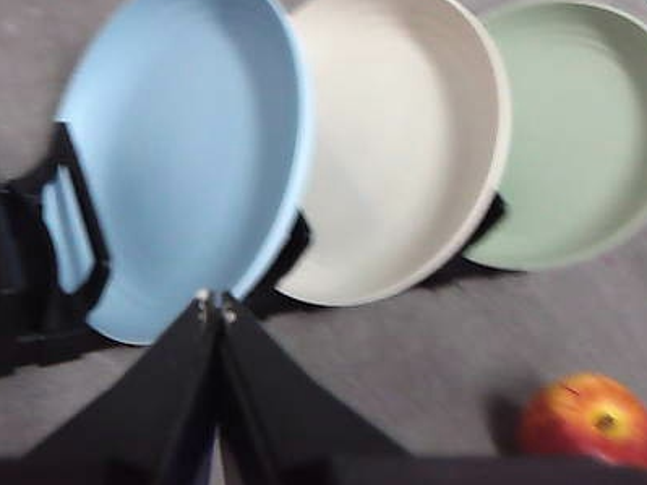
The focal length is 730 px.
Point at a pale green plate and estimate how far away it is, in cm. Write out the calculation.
Location: (584, 125)
Opposite edges: (571, 263), (592, 4)
Size in the image = sqrt((592 - 571)^2 + (263 - 4)^2) = 260 px
True size: about 18.4 cm
Depth = focal length * true size / size in the image = 730 * 18.4 / 260 = 51.7 cm
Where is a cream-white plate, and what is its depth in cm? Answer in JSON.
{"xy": [398, 137], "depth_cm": 44.8}
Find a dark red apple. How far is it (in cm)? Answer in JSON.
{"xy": [592, 422], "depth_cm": 40.2}
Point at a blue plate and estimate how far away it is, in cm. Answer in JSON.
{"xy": [190, 148], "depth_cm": 40.4}
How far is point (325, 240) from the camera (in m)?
0.46
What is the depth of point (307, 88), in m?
0.34
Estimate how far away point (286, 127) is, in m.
0.35
